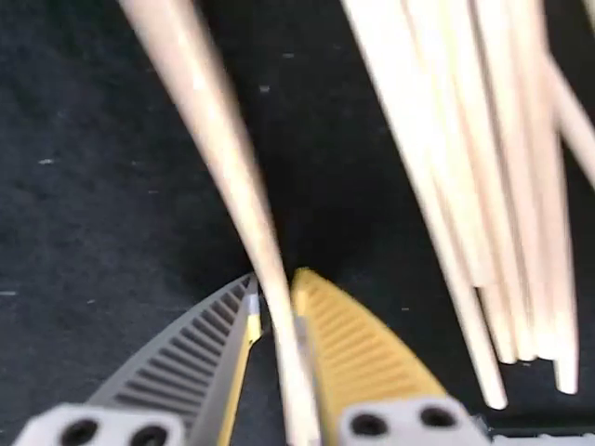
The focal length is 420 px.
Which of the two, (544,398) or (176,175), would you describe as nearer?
(176,175)

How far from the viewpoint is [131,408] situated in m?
0.076

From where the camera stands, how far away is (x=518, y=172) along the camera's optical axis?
0.332ft

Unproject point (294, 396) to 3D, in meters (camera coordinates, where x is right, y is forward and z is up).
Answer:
(0.002, 0.131, -0.055)

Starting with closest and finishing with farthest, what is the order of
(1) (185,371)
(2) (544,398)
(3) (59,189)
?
(1) (185,371) < (3) (59,189) < (2) (544,398)

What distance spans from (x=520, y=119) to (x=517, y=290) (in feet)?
0.165

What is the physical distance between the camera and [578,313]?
0.123 m

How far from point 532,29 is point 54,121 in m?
0.109

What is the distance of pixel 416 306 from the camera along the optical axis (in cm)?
12.2

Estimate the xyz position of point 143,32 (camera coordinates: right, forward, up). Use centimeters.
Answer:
(-3.0, 8.9, 3.9)

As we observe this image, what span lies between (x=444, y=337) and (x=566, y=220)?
0.152ft

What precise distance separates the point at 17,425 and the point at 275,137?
0.137m

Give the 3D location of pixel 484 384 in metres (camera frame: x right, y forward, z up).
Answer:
(0.062, 0.133, -0.052)

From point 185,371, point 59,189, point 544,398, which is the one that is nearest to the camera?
point 185,371

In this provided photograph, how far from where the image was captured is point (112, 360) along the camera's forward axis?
134 millimetres

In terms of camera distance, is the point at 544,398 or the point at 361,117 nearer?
the point at 361,117

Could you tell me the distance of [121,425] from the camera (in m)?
0.070

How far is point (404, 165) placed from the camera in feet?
0.344

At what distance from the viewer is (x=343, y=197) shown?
0.357 ft

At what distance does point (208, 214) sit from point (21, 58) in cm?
5.6

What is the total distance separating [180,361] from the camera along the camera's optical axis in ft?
0.297

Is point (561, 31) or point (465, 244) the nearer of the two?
point (561, 31)

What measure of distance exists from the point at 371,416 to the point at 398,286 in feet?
0.164
